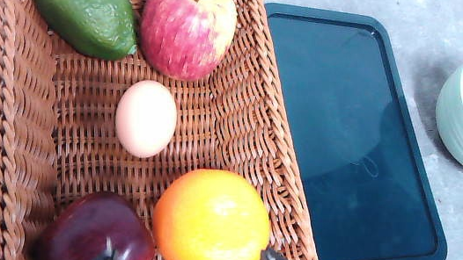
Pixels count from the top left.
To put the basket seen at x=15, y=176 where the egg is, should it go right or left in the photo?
Right.

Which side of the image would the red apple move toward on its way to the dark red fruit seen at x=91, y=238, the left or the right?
Left.

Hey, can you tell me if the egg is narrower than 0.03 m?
Nope.

